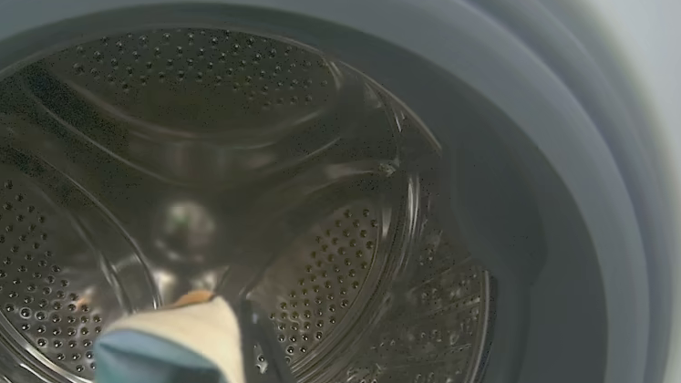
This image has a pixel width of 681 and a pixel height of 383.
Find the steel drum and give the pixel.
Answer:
[173, 142]

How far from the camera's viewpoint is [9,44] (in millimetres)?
91

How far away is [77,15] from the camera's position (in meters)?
0.093

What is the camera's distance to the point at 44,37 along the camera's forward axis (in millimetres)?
95

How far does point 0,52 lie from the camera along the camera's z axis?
9.2 centimetres
